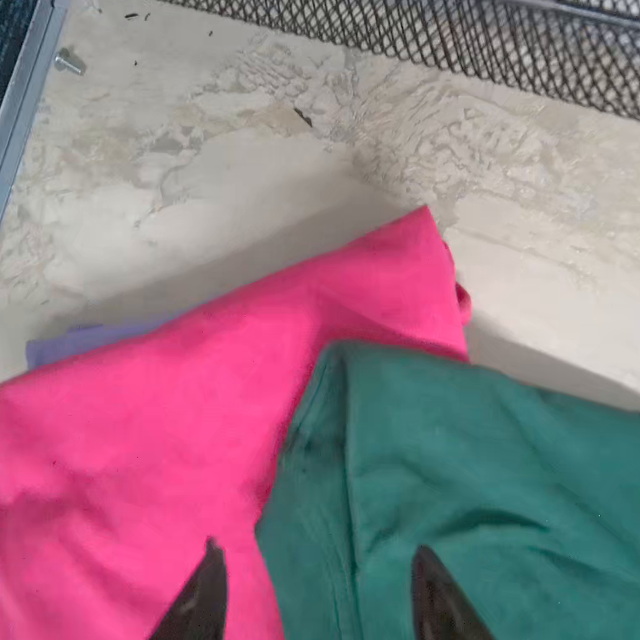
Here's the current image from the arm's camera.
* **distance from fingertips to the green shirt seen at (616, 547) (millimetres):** 191
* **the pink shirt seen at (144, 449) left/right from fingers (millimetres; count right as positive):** -76
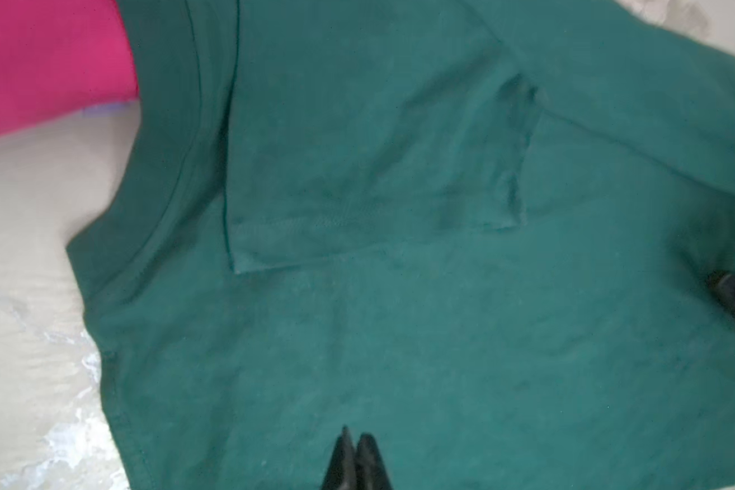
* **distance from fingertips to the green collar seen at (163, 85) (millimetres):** 152
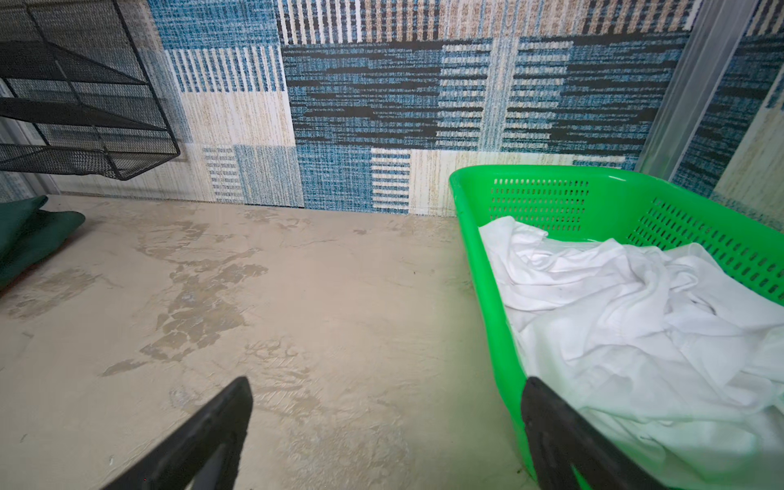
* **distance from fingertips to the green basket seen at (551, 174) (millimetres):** 393
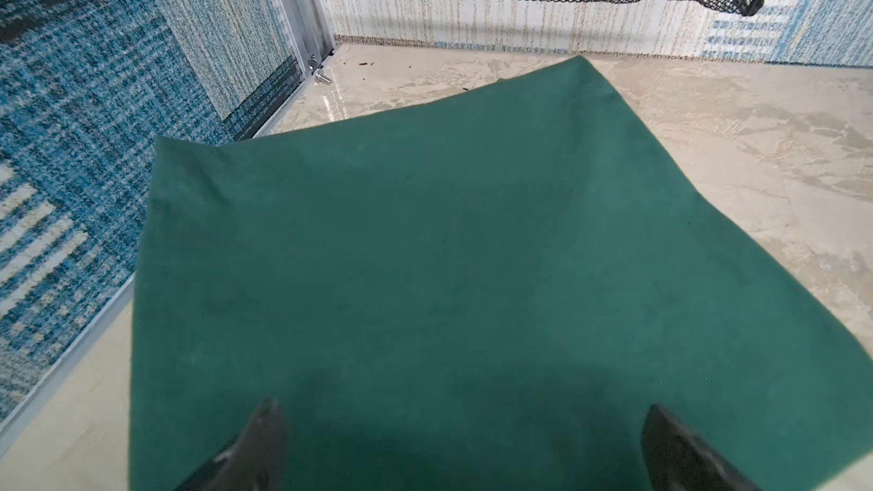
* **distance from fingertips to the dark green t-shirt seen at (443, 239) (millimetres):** 82
